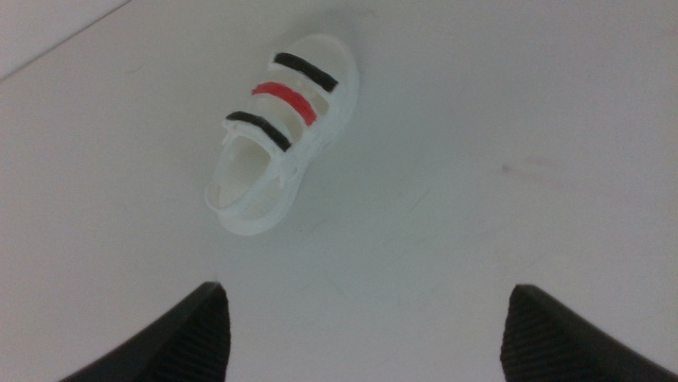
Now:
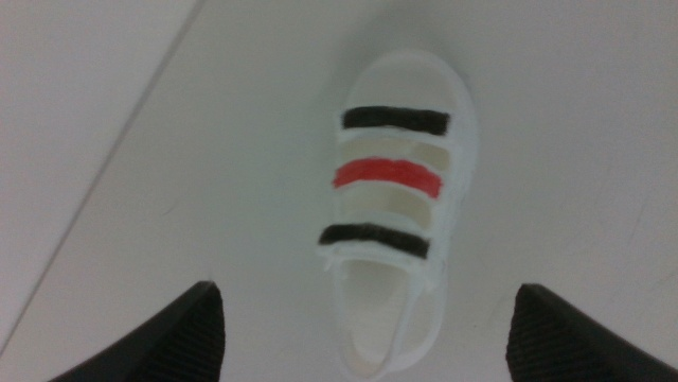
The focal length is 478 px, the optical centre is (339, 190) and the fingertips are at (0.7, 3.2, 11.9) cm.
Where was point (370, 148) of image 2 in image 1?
[284, 80]
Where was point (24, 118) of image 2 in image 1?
out of view
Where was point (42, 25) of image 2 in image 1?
out of view
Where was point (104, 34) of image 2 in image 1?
out of view
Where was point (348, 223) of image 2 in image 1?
[249, 113]
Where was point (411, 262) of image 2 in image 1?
[276, 151]
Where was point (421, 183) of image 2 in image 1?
[303, 112]
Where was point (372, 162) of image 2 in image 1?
[281, 87]
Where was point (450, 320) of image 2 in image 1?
[287, 220]
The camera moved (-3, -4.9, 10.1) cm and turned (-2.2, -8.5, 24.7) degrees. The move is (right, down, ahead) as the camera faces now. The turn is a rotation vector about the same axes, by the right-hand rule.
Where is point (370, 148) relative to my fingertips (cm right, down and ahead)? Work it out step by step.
Match in image 1: (284, 80)
Lens distortion: small
With the camera's turn undone = (284, 80) rotated by (2.2, 8.5, -24.7) degrees = (308, 81)
Shift in y = 81 − 148 = -67 px
Pixels from centre = 81 − 190 = -109 px
Depth = (focal length × move down − pixels from centre × move ahead) ÷ shift = (478 × (-4.9) − (-109) × 10.1) ÷ (-67) = (-2342.2 − (-1100.9)) ÷ (-67) = -1241.3 ÷ (-67) = 18.5 cm
Right of the camera = (x − centre x) × depth ÷ focal length = (370 − 339) × 18.5 ÷ 478 = 1.2 cm
Down from the camera = (y − centre y) × depth ÷ focal length = (148 − 190) × 18.5 ÷ 478 = -1.6 cm
Offset = (right, down, depth) − fingertips = (1.2, -1.6, 18.5) − (0.7, 3.2, 11.9) = (0.5, -4.8, 6.6) cm
If I closed now, would that point be between the fingertips? no
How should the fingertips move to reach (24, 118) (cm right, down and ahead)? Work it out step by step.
Match in image 1: out of view, so can't triangulate
Depth ≈ 22.8 cm
Right of the camera = (x − centre x) × depth ÷ focal length = (24 − 339) × 22.8 ÷ 478 = -15.0 cm
Down from the camera = (y − centre y) × depth ÷ focal length = (118 − 190) × 22.8 ÷ 478 = -3.4 cm
Offset = (right, down, depth) − fingertips = (-15.0, -3.4, 22.8) − (0.7, 3.2, 11.9) = (-15.7, -6.6, 10.9) cm
If I closed now, would that point be between the fingertips? no
